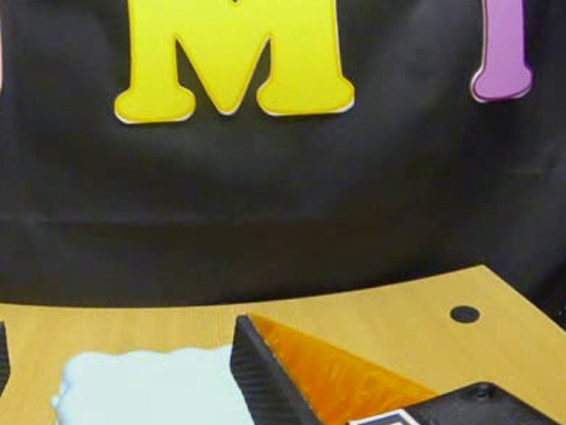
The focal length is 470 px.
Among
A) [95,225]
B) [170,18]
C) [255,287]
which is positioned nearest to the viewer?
[170,18]

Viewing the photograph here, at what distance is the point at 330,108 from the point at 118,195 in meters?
0.329

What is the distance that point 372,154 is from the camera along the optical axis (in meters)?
0.680

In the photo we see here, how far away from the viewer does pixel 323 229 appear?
2.349 feet

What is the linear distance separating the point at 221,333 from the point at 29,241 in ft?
1.068

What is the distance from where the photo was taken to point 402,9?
60.7 cm

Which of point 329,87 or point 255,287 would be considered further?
point 255,287

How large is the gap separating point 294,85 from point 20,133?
39.0 centimetres

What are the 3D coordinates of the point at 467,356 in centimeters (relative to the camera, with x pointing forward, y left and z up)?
(61.4, -28.5, -24.2)

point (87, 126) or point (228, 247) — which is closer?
point (87, 126)

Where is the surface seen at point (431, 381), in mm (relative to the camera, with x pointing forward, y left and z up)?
(573, -218, -260)

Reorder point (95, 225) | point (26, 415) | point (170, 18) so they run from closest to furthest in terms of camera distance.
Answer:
point (26, 415) → point (170, 18) → point (95, 225)

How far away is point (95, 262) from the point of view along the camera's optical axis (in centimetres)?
64.8

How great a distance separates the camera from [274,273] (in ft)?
2.395

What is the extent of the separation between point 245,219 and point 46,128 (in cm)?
32.0

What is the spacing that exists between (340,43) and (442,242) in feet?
1.415

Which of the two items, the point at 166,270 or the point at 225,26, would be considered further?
the point at 166,270

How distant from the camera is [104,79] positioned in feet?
1.796

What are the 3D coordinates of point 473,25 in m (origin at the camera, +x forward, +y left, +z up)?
(0.643, -0.328, 0.305)

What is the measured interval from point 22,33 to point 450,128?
2.179 ft

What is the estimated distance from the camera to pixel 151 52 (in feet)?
1.786

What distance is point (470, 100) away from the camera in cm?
69.4

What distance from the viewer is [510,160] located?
30.45 inches
